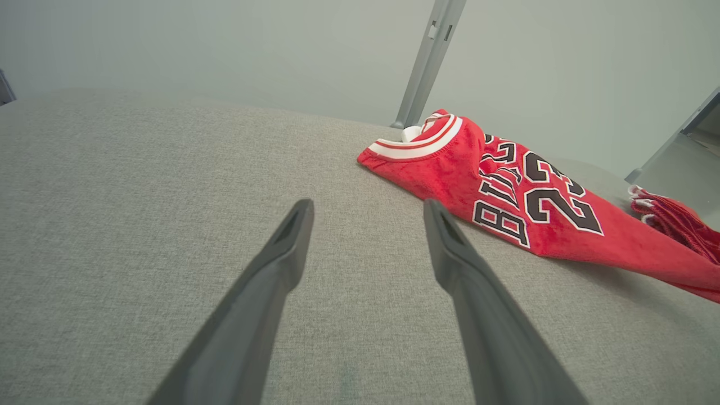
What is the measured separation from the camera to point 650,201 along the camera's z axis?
1.267 ft

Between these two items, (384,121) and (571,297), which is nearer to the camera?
(571,297)

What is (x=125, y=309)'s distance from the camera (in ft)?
0.531

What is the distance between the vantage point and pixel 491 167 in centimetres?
29.5

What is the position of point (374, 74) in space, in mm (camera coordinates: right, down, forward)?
(35, -294, 673)

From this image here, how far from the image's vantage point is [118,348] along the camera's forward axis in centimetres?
14.8

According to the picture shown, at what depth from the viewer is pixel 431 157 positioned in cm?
29.0

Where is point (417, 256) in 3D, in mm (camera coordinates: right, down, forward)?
(51, 55, 243)

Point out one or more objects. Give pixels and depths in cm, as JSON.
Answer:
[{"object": "jersey", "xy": [450, 169], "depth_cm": 28.5}]

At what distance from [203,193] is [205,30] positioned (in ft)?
1.630

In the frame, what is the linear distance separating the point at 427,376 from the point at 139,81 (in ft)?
2.555

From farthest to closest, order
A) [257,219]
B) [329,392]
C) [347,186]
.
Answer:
[347,186] > [257,219] > [329,392]

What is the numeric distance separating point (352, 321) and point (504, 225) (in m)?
0.189

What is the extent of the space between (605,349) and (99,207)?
427 mm

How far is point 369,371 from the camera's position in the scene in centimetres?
17.0

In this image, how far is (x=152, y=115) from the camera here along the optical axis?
12.34 inches

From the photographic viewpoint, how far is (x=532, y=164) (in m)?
0.298

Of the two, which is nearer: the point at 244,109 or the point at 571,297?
the point at 571,297
